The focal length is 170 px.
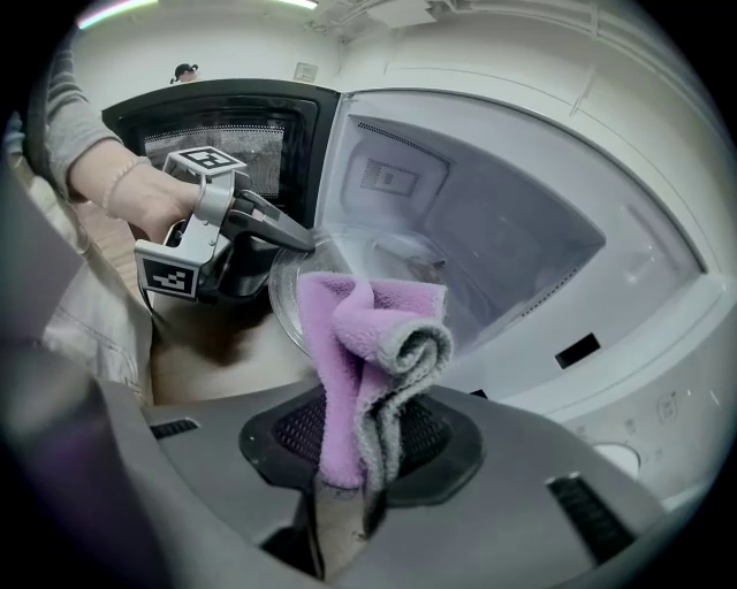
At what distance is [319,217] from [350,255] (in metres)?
0.101

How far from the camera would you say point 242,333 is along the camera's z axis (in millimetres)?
172

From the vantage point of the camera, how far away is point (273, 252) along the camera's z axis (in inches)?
7.86

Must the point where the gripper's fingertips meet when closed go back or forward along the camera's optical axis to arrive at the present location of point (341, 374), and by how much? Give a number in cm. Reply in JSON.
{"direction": "back", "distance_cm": 2.3}

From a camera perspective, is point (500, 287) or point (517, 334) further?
point (500, 287)

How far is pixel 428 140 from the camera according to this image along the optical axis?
9.33 inches

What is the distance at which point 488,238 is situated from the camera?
0.299m

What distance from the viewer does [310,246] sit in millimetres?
208

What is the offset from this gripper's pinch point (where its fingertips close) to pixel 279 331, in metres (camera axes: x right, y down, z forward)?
(-0.097, -0.008, 0.078)

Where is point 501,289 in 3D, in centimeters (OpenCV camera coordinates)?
(25.7, -0.6, 29.3)

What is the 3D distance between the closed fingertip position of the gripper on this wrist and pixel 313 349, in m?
0.036

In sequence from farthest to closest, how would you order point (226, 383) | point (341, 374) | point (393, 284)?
point (226, 383)
point (393, 284)
point (341, 374)

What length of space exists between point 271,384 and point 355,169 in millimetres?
330

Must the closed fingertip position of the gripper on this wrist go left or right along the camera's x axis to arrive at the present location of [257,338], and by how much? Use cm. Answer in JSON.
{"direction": "left", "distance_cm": 12.0}

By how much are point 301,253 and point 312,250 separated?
0.016 meters

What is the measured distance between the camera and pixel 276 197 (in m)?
0.243

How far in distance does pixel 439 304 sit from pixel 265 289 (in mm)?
210

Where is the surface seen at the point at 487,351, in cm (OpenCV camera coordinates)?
(8.1, 4.1, 10.4)

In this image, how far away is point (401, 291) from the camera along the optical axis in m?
0.103

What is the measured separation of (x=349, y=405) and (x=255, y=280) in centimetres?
16.9

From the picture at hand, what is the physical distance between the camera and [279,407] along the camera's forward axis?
0.061 metres

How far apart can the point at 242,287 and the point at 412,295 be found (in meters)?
0.174

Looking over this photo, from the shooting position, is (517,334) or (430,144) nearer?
(517,334)

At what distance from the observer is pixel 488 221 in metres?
0.289

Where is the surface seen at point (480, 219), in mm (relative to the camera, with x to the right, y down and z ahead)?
(225, -149, 303)

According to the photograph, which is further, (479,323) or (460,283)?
(460,283)

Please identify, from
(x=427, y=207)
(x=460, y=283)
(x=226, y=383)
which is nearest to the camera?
(x=226, y=383)
